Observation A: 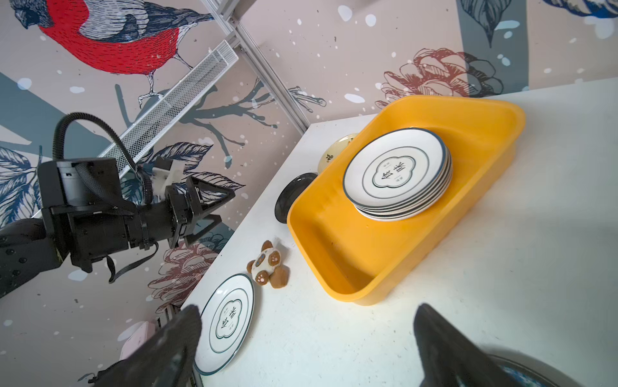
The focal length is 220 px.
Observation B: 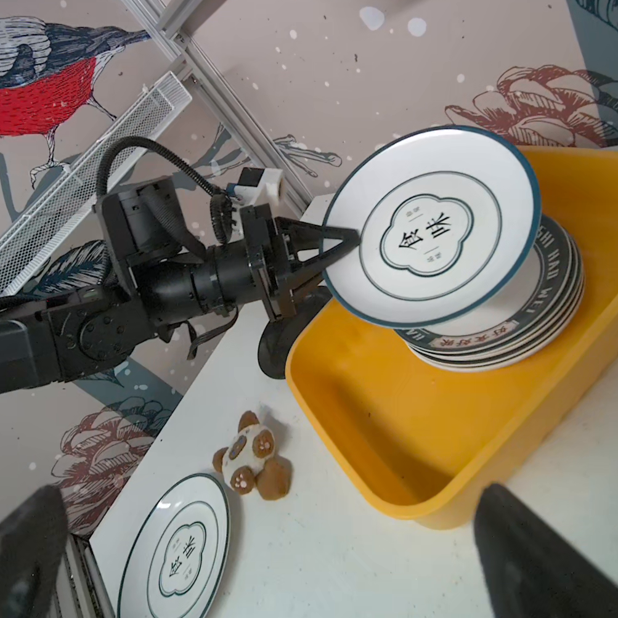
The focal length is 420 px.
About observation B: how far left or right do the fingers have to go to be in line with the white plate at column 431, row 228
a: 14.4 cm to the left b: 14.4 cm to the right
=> b
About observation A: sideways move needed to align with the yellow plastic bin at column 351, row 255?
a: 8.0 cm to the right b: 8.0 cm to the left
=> a
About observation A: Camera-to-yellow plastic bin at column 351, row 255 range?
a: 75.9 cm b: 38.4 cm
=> b
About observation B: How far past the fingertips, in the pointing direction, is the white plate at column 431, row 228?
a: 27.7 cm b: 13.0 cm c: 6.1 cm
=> a
